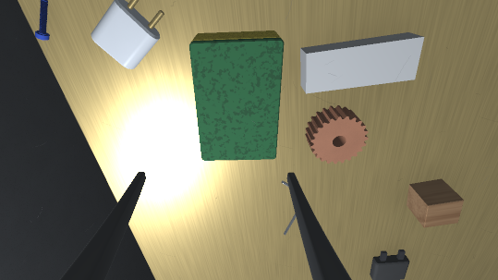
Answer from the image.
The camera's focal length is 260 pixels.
1. From the wrist cam's point of view, where is the plug @ (127, 31) relative to the gripper's aim, horizontally and vertically? Roughly is fine. Don't use digits.
left sixty-eight millimetres, up seventy-seven millimetres
2. Are the jaws nearer the block @ (360, 62) or the plug @ (389, 266)?
the block
3. Sideways, where's the gear @ (334, 127) compared to the fingertips? Roughly is fine. Don't use digits.
right one hundred millimetres
4. fingertips to the block @ (434, 203) under 500 millimetres?
yep
5. The bolt @ (42, 21) — how much sideways and how much up or down to line up? Roughly is fine. Don't use digits.
left one hundred thirty-eight millimetres, up eighty-two millimetres
